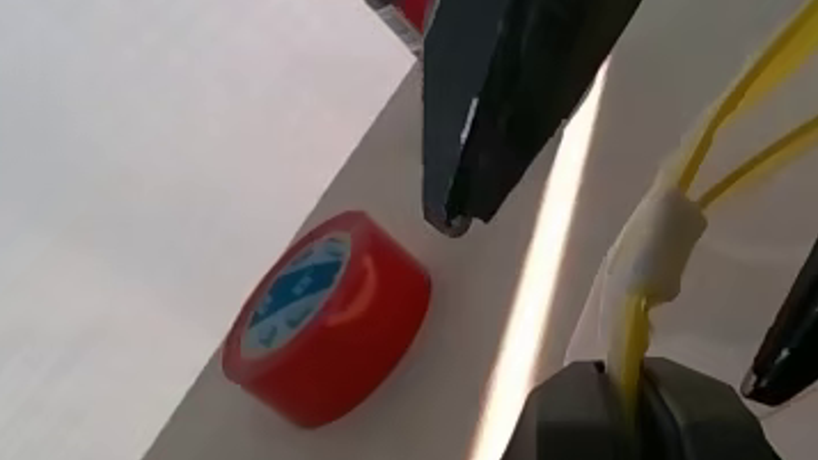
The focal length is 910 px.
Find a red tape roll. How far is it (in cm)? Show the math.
Position in the image: (328, 323)
Edges: (265, 401), (395, 242)
Apparent span = sqrt((395 - 265)^2 + (401 - 242)^2) = 205 px
Real span: about 10.5 cm
Distance from the camera = focal length * real span / apparent span = 910 * 10.5 / 205 = 46.6 cm
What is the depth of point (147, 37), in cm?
79.2
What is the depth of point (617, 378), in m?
0.09
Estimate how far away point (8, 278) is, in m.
0.74
